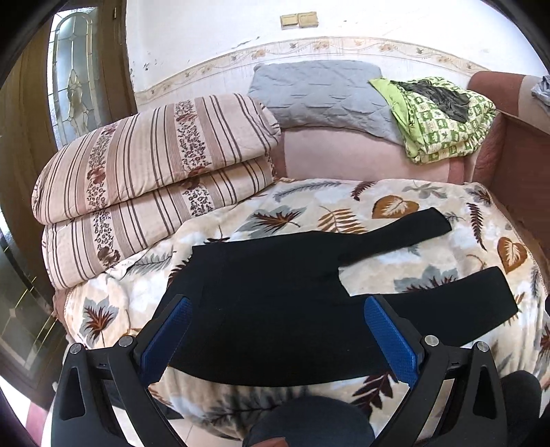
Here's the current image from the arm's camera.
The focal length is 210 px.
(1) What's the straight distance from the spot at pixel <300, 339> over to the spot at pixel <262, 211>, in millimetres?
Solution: About 352 millimetres
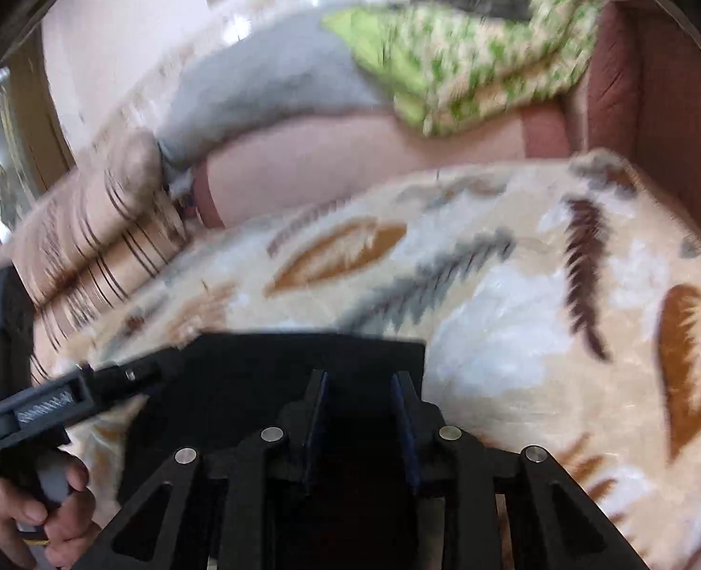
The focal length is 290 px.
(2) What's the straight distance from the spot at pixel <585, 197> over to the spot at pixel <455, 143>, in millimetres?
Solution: About 229 millimetres
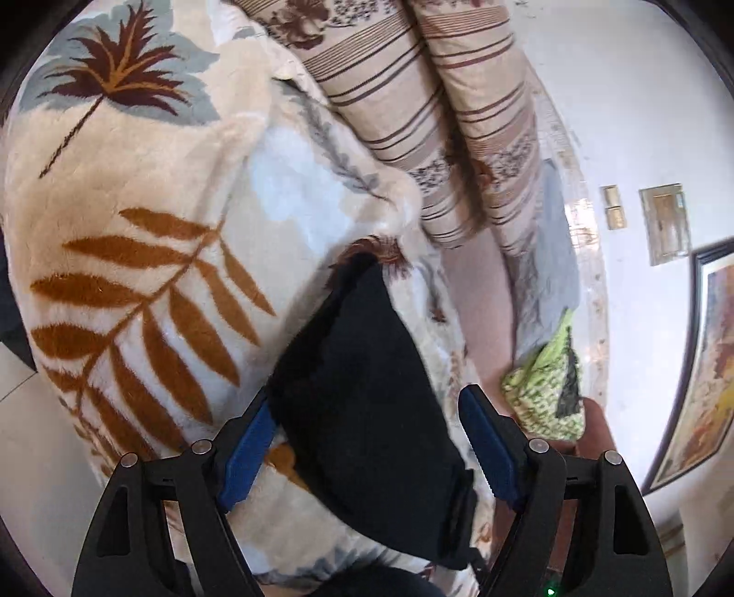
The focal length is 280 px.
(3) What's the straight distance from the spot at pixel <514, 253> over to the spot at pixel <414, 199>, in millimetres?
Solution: About 302 millimetres
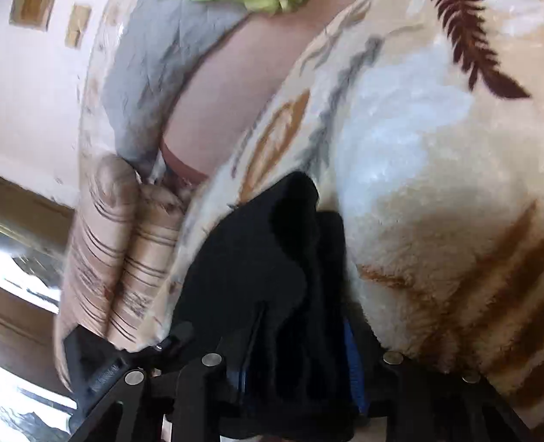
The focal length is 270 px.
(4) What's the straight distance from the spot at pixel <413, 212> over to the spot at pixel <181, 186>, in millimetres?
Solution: About 755 millimetres
